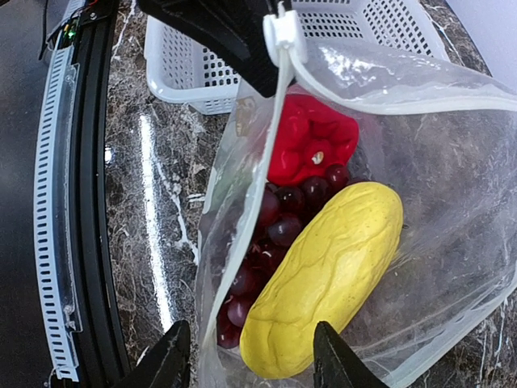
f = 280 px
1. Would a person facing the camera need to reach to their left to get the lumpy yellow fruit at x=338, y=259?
yes
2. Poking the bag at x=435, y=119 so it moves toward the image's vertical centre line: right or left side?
right
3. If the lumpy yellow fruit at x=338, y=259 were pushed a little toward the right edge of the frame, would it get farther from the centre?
yes
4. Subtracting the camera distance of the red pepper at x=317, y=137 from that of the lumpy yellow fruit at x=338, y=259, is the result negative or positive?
negative
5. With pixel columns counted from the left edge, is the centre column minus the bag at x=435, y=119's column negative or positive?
negative
